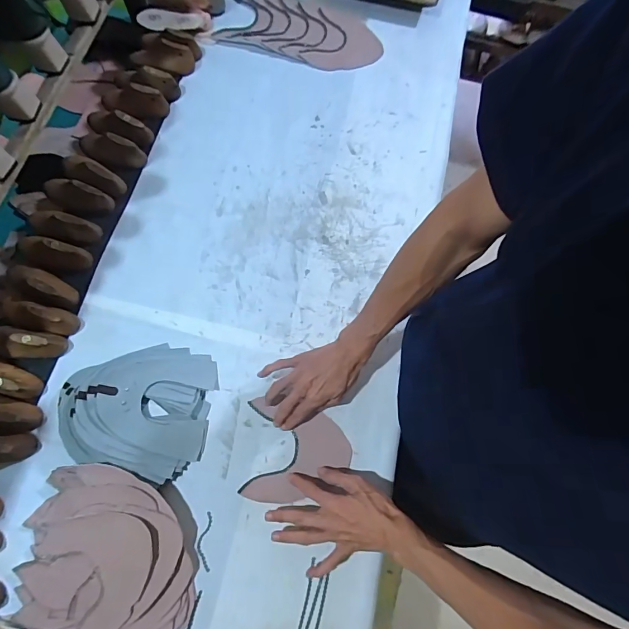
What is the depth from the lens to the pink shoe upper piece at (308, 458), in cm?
60.8
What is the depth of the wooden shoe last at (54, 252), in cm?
67.9
